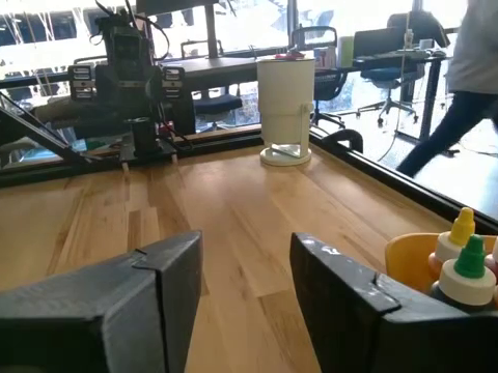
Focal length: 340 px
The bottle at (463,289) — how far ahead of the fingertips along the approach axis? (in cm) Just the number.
6.1
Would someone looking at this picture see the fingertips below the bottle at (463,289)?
no
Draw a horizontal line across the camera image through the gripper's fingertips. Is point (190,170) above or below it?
above
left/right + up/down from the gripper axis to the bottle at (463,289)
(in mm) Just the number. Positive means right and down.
127, 65
